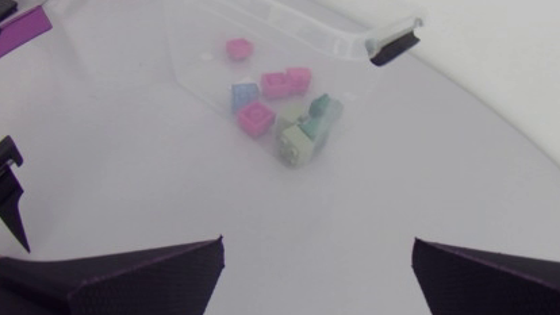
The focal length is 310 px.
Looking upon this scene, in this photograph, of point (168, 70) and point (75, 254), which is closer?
point (75, 254)

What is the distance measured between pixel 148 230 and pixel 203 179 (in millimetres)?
80

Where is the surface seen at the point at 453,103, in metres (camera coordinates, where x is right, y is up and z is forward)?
(0.318, 0.104, 0.499)

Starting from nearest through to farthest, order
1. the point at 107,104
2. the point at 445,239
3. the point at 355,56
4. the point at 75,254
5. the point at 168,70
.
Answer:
the point at 355,56, the point at 75,254, the point at 445,239, the point at 107,104, the point at 168,70

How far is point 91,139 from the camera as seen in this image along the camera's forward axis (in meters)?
0.325

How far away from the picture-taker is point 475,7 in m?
0.452

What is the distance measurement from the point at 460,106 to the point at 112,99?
1.896 ft

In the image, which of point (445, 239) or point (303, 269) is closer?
point (303, 269)

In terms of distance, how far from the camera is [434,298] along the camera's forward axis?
7.8cm

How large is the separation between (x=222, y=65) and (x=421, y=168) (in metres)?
0.277

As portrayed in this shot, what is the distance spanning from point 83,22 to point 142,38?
0.201 m

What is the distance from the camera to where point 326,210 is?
312 millimetres

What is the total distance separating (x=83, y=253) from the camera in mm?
239

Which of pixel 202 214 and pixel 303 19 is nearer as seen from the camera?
pixel 303 19

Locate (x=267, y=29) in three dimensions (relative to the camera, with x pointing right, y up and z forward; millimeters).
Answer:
(-12, 102, 230)

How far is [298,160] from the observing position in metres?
0.328

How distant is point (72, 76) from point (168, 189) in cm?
29.0

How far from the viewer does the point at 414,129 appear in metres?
0.426

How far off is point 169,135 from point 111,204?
0.108m

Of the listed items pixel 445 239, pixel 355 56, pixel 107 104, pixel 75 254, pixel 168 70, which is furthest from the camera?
pixel 168 70

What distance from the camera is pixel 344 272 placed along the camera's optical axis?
0.269 metres

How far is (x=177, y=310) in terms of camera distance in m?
0.073

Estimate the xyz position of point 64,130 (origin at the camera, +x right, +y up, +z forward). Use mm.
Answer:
(-283, 37, 328)
